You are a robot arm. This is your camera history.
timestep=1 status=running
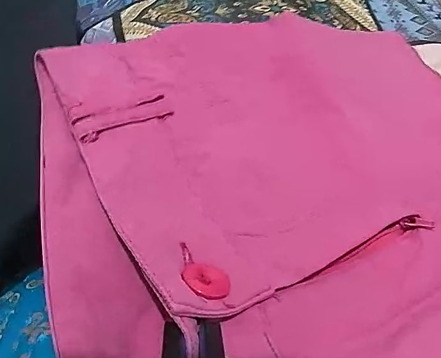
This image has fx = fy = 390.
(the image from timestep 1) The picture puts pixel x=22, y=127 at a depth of 18.6 cm.
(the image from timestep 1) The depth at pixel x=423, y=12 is 37.9 cm.
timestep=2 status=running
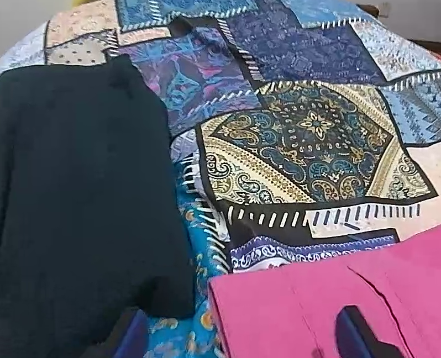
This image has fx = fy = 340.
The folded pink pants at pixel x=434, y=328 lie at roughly 17.5 cm from the camera.
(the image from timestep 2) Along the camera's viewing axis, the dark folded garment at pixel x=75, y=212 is 26.9 cm out.
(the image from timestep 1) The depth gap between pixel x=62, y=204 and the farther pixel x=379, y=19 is 20.3 cm.
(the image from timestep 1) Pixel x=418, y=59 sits 31.6 cm from the camera.
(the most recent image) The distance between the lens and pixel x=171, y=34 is 53.9 cm.
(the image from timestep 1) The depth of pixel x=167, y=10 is 27.1 cm.
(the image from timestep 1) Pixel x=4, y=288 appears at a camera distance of 17.2 cm.
